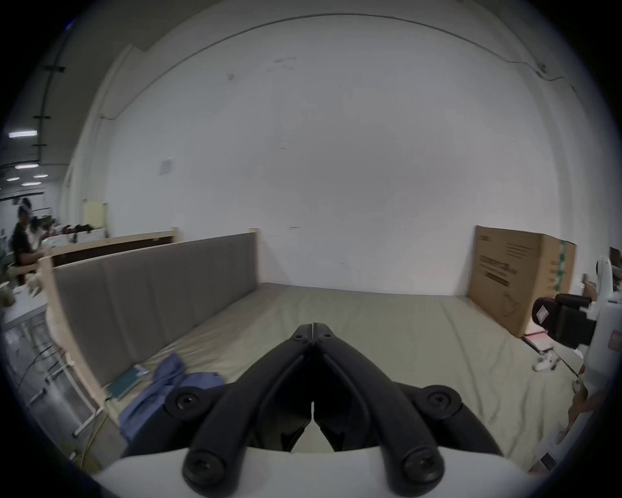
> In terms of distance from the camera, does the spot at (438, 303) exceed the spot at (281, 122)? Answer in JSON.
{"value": false}
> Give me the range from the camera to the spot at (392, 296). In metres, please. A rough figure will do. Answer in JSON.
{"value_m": 1.05}
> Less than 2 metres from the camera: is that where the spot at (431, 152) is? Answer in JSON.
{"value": true}
